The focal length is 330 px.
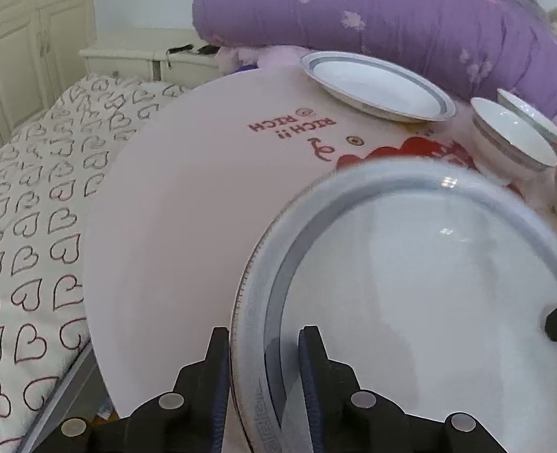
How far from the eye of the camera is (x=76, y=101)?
1.106 meters

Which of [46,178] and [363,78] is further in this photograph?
[46,178]

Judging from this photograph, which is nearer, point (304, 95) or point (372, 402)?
point (372, 402)

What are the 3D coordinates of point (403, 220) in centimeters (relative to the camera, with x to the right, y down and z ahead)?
(7.0, -0.4, 18.3)

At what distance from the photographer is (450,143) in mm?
372

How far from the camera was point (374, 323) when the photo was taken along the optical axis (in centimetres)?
15.7

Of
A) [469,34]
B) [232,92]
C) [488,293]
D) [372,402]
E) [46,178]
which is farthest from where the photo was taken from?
[46,178]

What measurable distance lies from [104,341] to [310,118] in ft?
0.967

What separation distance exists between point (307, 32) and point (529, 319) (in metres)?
0.745

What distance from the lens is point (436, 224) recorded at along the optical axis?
0.188 metres

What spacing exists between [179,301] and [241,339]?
95 mm

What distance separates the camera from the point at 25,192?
0.794 m

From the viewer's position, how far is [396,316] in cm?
16.2

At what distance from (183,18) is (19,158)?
3.936 feet

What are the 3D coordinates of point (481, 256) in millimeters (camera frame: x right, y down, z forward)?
(127, 17, 186)

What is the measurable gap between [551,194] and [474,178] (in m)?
0.288

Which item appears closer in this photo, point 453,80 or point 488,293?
point 488,293

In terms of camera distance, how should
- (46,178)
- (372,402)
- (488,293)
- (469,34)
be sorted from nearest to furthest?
(372,402) → (488,293) → (469,34) → (46,178)

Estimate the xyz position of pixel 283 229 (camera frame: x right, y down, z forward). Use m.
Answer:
(0.002, 0.001, 0.146)

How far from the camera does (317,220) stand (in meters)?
0.156

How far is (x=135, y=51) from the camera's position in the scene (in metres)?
1.374

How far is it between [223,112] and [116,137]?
805 millimetres

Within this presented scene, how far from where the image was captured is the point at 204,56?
1.294 meters
